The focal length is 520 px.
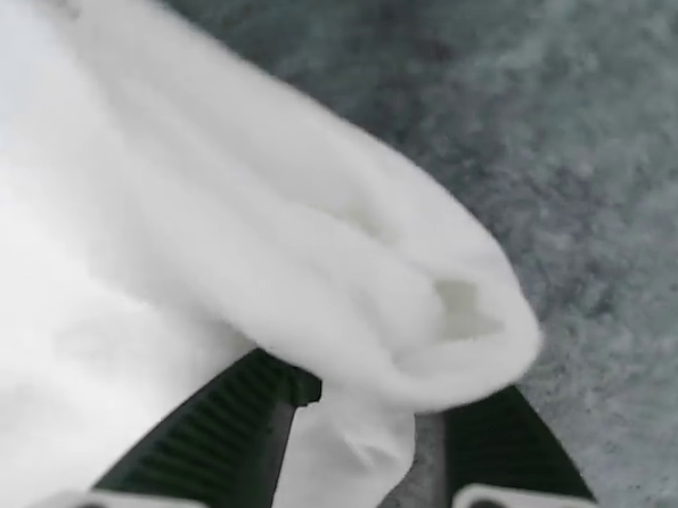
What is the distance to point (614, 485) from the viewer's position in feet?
0.407

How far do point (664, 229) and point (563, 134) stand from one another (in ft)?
0.090

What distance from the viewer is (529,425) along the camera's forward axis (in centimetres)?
9.3

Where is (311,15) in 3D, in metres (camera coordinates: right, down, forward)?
(-0.004, -0.037, 0.080)

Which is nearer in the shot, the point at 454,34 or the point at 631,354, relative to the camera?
the point at 454,34

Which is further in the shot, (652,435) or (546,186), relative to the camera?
(652,435)

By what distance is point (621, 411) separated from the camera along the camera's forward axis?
0.114 m

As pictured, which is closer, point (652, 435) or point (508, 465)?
point (508, 465)

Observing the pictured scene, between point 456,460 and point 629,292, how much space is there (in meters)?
0.049

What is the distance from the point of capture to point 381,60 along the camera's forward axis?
83mm

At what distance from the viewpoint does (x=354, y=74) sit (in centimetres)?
8.4

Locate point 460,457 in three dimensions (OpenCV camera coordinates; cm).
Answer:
(2.0, 3.4, 8.7)

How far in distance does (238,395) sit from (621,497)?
97 millimetres

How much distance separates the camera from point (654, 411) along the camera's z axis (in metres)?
0.113

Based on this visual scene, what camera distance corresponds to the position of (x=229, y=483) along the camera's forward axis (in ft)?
0.275

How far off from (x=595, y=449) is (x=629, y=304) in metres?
0.039

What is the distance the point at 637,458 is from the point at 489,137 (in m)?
0.085

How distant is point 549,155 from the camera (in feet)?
0.295

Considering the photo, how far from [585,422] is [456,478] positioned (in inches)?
2.01

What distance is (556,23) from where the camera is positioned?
0.079m

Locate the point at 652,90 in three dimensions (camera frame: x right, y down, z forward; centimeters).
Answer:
(4.9, -2.6, 8.1)
